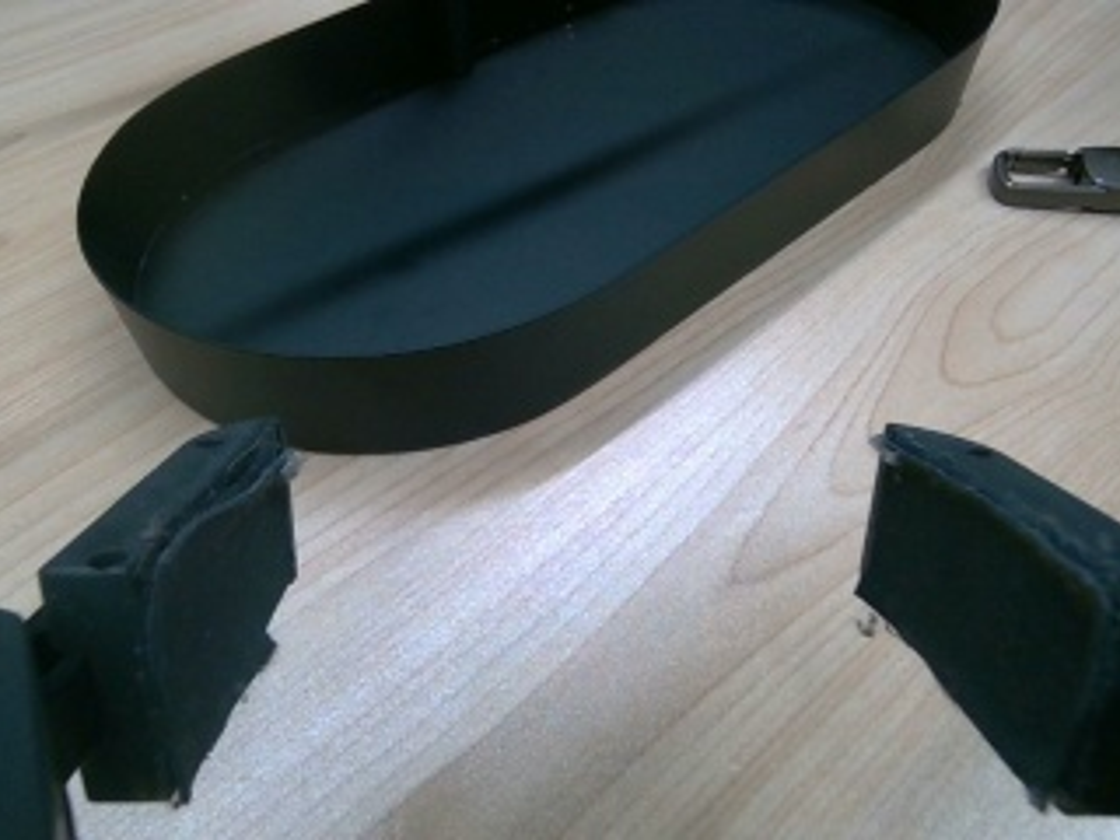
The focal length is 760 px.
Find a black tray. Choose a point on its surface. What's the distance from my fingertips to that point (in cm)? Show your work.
Where the fingertips would meet: pixel (569, 471), depth ≈ 11.4 cm
Black tray: pixel (341, 372), depth ≈ 14.8 cm
Ahead = object depth - fingertip depth = 14.8 - 11.4 = 3.4 cm
Right of the fingertips ≈ -4.1 cm
Down from the fingertips ≈ -1.7 cm
Distance = √(ahead² + right² + down²) = √(3.4² + (-4.1)² + (-1.7)²) = 5.6 cm
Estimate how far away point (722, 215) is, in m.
0.17
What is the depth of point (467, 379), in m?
0.15
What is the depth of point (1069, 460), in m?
0.16
